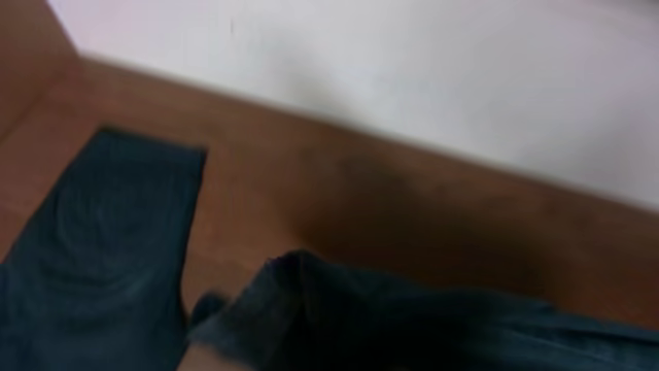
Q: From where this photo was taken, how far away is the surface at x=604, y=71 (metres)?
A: 0.508 m
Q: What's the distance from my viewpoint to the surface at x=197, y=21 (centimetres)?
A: 58.4 cm
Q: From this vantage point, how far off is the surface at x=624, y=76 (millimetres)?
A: 508 mm
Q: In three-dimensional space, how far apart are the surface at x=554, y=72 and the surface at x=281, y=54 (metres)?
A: 0.458 m
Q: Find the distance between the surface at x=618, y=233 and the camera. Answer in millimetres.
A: 716 mm
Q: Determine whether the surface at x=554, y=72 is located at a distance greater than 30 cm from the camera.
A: yes
